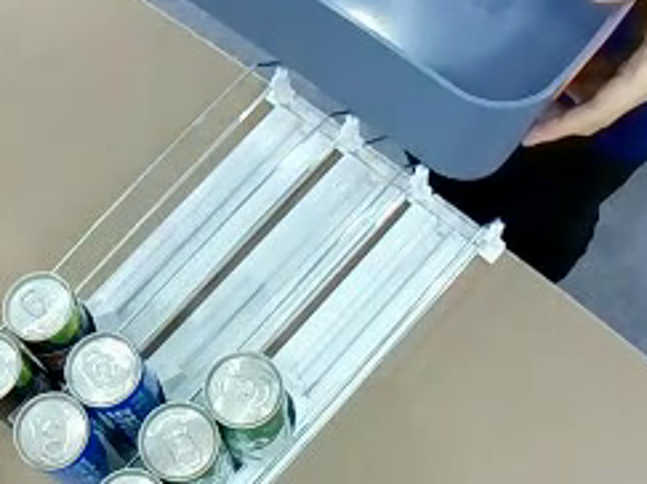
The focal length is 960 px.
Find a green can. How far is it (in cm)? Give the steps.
Location: (248, 394)
Edge pixels: (217, 419), (284, 386)
Size in pixels = √((284 - 217)² + (419 - 386)²) = 75 px
Actual size ≈ 4.7 cm
Distance = focal length · actual size / size in pixels = 960 · 4.7 / 75 = 60.2 cm
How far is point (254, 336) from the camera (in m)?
0.76
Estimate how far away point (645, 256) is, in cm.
164.7
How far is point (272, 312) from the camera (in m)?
0.76
